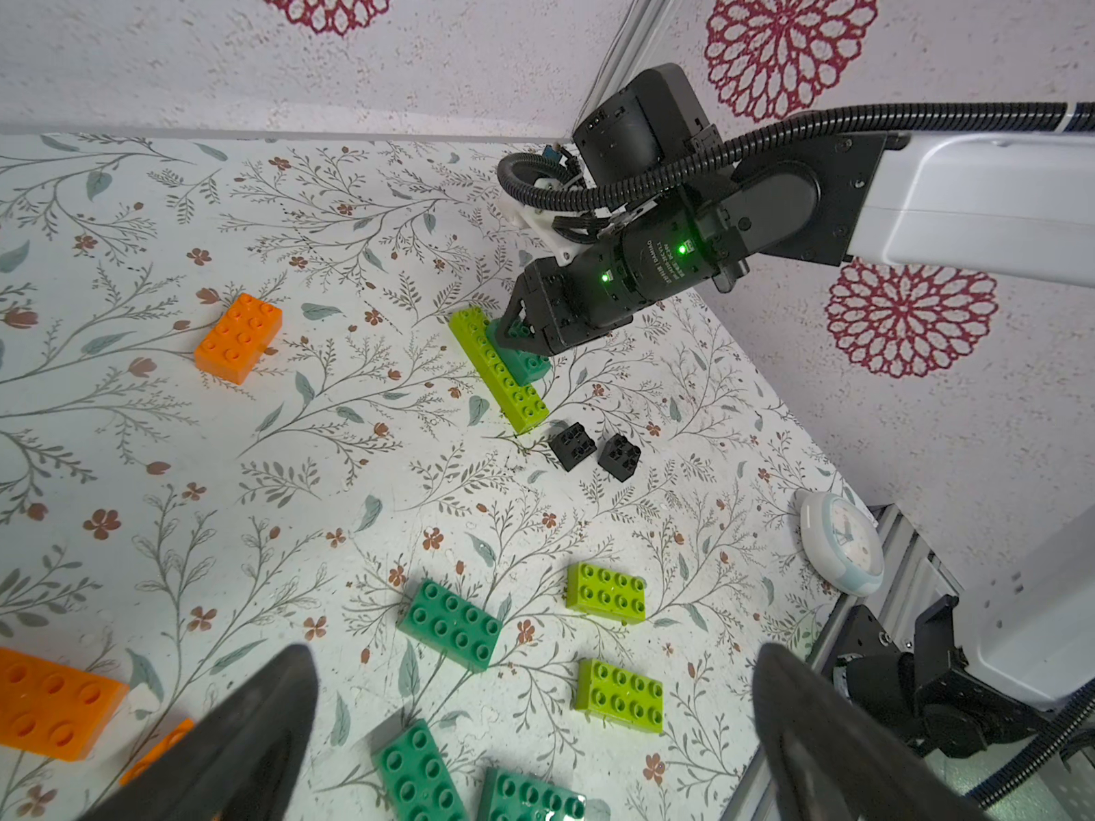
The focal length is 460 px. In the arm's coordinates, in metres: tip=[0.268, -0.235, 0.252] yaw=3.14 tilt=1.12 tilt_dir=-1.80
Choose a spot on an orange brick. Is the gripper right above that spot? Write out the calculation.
Orange brick: at (23, 700)
Spot straight below the gripper: (371, 720)
Gap right in the picture: about -0.161 m
Gap up in the picture: about 0.003 m
Picture right, in the arm's axes = (cos(yaw), sin(yaw)) = (cos(3.14), sin(3.14)) = (-1.000, 0.002)
Picture up, in the arm's axes = (-sin(yaw), cos(yaw)) = (-0.002, -1.000)
Move = gap right * picture right + gap up * picture up = -0.161 * (-1.000, 0.002) + 0.003 * (-0.002, -1.000) = (0.161, -0.003) m
Target = tip + move = (0.268, -0.235) + (0.161, -0.003) = (0.429, -0.238) m
Distance to move = sqrt(0.161^2 + (-0.003)^2) = 0.161 m
Lined up (within 0.02 m)? 0.161 >= 0.02, so no
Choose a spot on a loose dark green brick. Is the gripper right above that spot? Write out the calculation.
Loose dark green brick: at (449, 624)
Spot straight below the gripper: (371, 720)
Gap right in the picture: about 0.037 m
Gap up in the picture: about 0.049 m
Picture right, in the arm's axes = (cos(yaw), sin(yaw)) = (cos(3.14), sin(3.14)) = (-1.000, 0.002)
Picture up, in the arm's axes = (-sin(yaw), cos(yaw)) = (-0.002, -1.000)
Move = gap right * picture right + gap up * picture up = 0.037 * (-1.000, 0.002) + 0.049 * (-0.002, -1.000) = (-0.037, -0.049) m
Target = tip + move = (0.268, -0.235) + (-0.037, -0.049) = (0.231, -0.284) m
Distance to move = sqrt((-0.037)^2 + (-0.049)^2) = 0.061 m
Lined up (within 0.02 m)? 0.061 >= 0.02, so no
